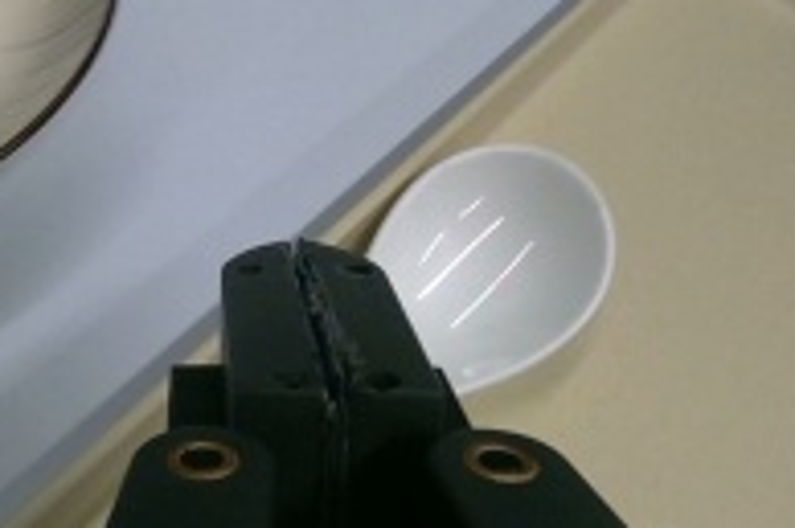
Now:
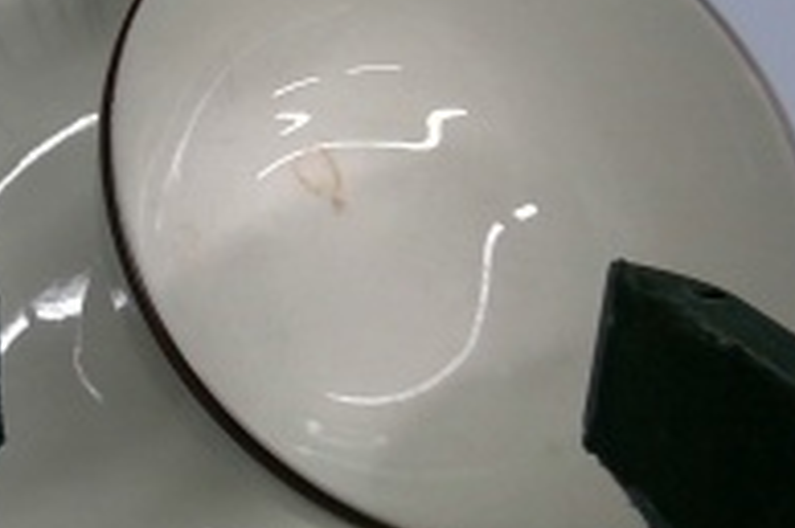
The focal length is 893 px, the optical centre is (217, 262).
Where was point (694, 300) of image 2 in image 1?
on the gripper
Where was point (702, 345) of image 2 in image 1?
on the gripper
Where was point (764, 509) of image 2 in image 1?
on the gripper
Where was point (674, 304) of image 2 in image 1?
on the gripper
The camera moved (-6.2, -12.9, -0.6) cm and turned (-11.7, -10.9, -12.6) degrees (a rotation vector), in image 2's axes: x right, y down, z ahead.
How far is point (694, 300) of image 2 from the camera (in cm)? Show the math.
In image 1: it moves with the camera, so can't triangulate
Depth ≈ 8.9 cm
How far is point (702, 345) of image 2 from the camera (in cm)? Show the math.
In image 1: it moves with the camera, so can't triangulate
Depth ≈ 8.3 cm
